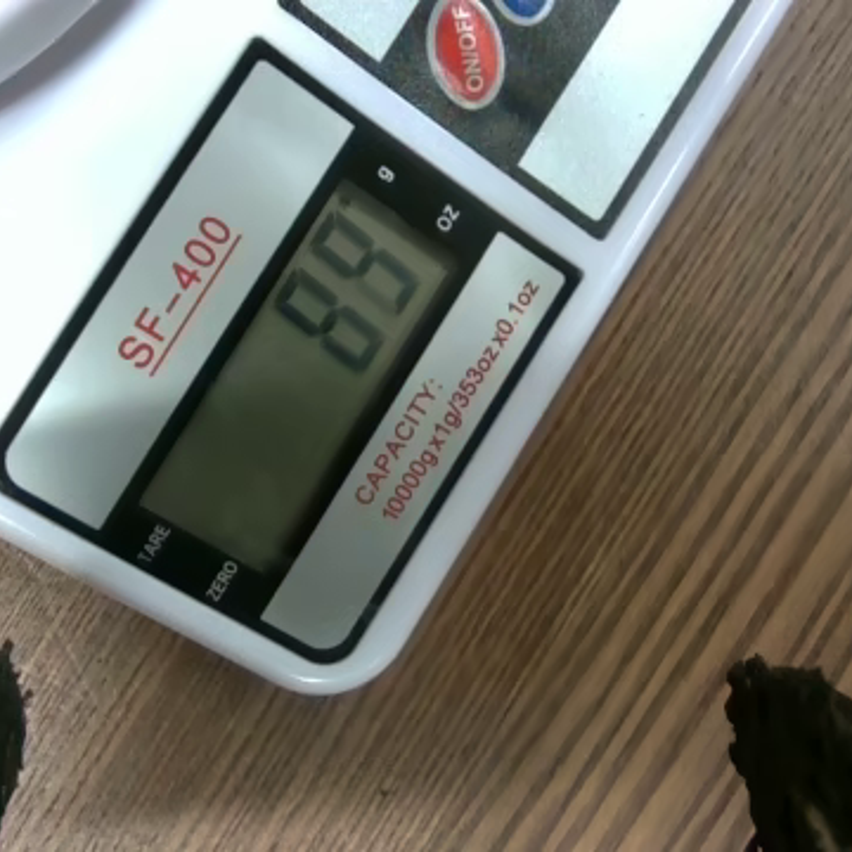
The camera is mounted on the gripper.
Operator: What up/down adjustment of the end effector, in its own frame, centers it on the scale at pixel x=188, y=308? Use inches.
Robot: 1.6 up
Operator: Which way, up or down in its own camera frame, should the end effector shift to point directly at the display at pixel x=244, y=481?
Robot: up
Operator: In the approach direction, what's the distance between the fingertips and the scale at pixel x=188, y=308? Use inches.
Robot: 1.1
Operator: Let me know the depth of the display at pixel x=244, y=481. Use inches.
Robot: 4.1
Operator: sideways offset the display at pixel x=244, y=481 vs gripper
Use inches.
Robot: 0.8 left
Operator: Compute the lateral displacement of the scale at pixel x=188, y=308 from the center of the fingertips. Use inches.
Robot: 1.1 left
